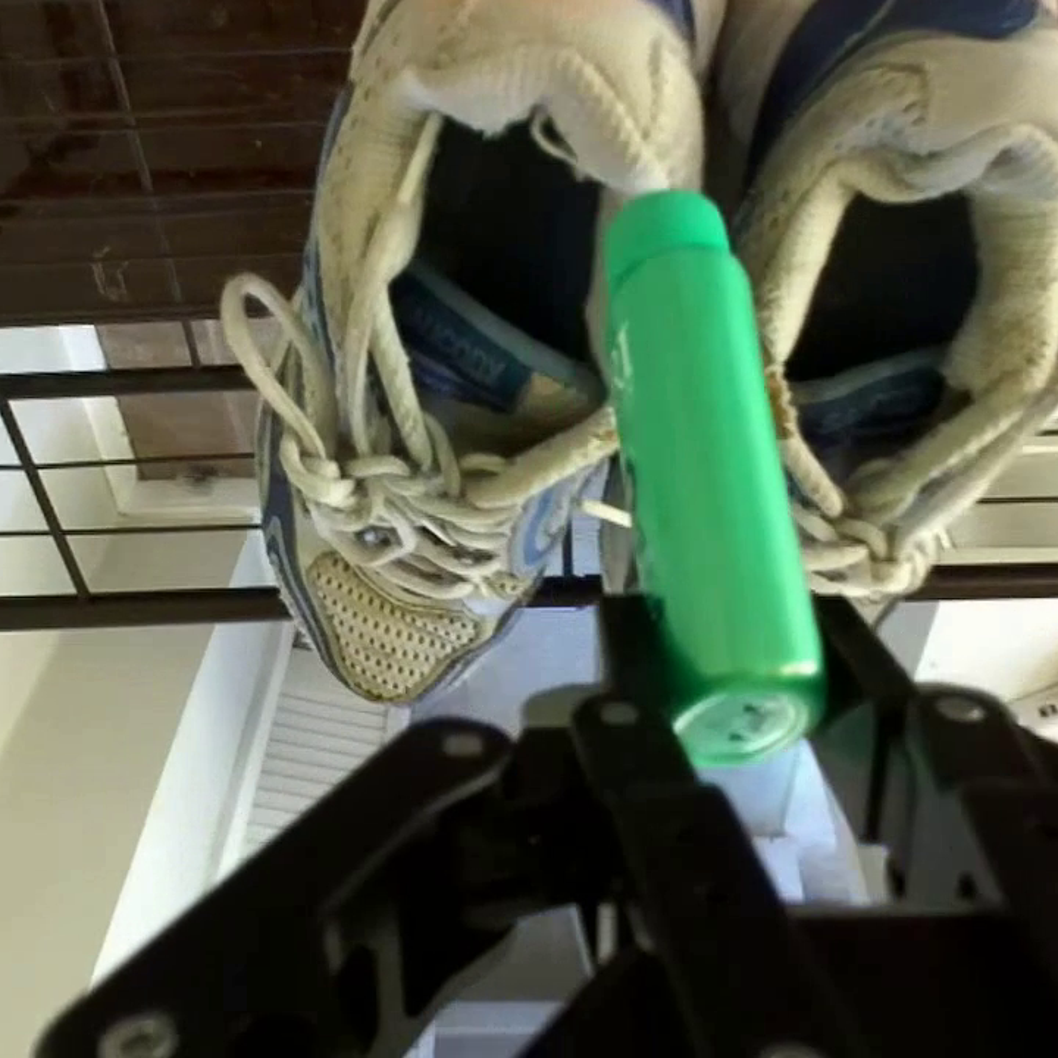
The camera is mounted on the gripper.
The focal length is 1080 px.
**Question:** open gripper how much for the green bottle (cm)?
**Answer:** 2.3cm

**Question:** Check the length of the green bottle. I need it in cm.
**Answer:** 9.6cm

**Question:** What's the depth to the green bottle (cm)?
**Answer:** 15.7cm

